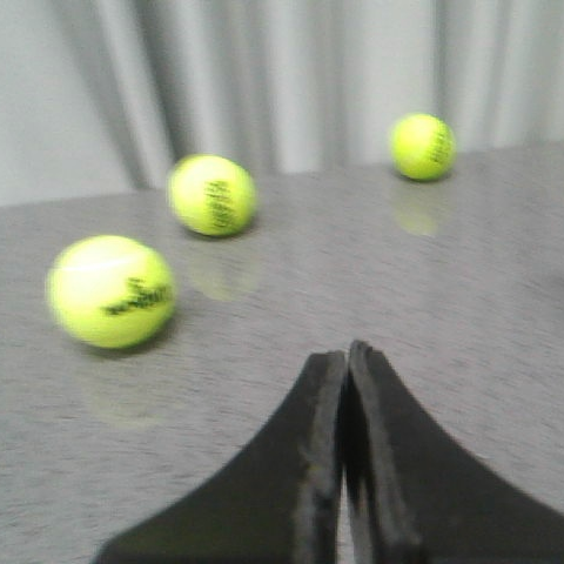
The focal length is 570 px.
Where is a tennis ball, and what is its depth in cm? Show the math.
Pixel: (111, 287)
Endpoints: (111, 235), (111, 347)
Apparent span = 347 - 235 = 112 px
Actual span ≈ 6.7 cm
Depth = focal length × actual span / apparent span = 570 × 6.7 / 112 = 34.1 cm
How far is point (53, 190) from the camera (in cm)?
59.5
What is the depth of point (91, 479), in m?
0.28
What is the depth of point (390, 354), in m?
0.35
